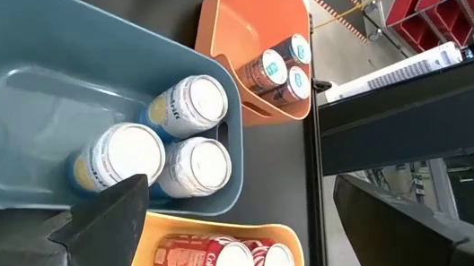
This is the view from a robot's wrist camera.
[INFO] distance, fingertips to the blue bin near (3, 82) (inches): 12.5
